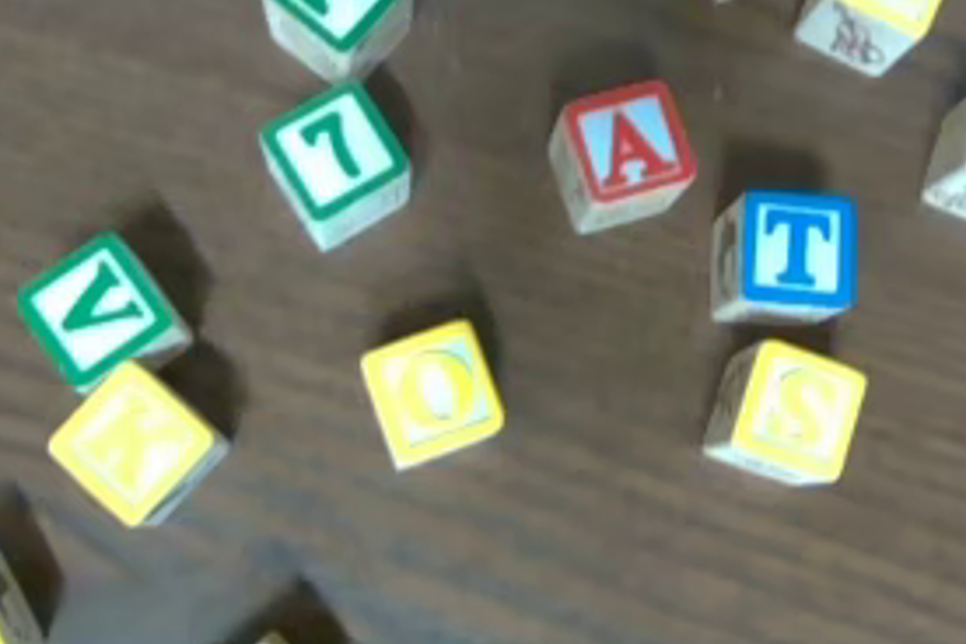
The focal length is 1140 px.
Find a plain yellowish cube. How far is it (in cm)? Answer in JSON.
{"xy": [134, 442], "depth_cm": 28.0}
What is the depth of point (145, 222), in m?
0.318
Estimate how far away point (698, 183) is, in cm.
33.1
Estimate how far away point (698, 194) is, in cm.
33.1
